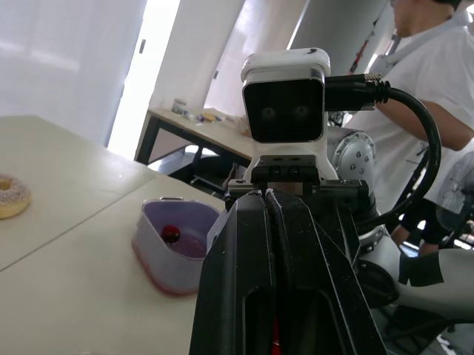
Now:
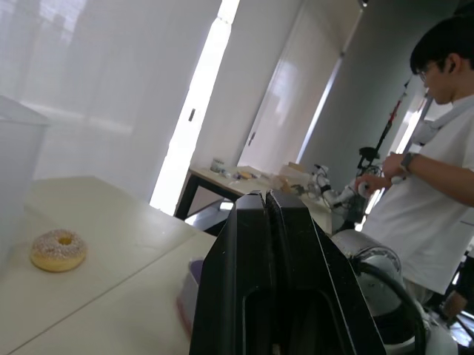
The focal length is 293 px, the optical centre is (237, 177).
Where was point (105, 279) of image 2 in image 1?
[54, 224]
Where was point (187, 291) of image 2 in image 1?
[143, 233]
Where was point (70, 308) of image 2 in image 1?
[14, 255]
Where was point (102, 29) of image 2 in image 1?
out of view
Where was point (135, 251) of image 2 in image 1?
[87, 196]
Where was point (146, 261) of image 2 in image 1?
[100, 205]
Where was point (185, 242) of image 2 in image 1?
[143, 186]
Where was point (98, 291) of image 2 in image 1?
[46, 237]
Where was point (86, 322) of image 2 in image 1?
[33, 268]
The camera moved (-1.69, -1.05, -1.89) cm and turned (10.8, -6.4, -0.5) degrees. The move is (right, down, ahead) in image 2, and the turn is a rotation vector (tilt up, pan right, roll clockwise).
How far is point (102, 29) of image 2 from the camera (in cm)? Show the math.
In image 1: out of view, so can't triangulate
Estimated depth: about 85.3 cm
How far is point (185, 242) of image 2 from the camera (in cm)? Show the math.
In image 1: (143, 186)
Lens distortion: small
Without the rotation = (143, 186) rotated by (-10.8, 6.4, 0.5) degrees = (176, 241)
Shift in x = 176 - 185 = -9 px, too small to triangulate
Estimated depth: about 69.0 cm
